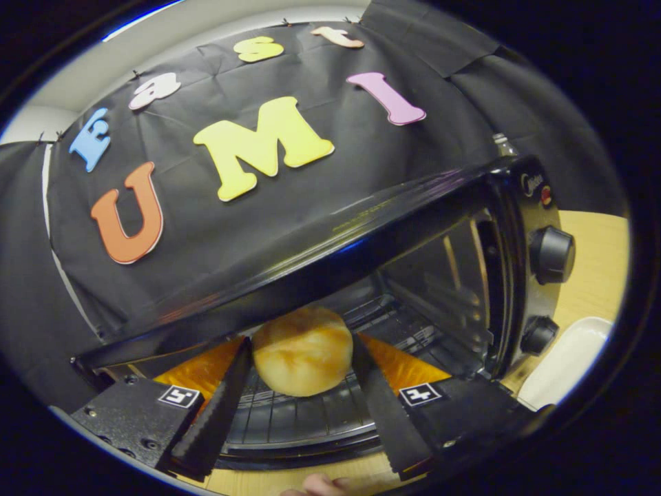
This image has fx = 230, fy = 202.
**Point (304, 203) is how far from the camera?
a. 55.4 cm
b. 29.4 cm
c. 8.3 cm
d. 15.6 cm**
a. 55.4 cm

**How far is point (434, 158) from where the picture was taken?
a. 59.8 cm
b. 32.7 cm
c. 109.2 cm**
a. 59.8 cm

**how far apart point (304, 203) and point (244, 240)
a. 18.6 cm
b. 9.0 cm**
a. 18.6 cm

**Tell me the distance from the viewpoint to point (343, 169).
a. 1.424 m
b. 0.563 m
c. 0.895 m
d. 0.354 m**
b. 0.563 m

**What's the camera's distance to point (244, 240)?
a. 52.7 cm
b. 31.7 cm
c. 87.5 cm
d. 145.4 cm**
a. 52.7 cm

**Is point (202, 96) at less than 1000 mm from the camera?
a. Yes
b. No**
a. Yes

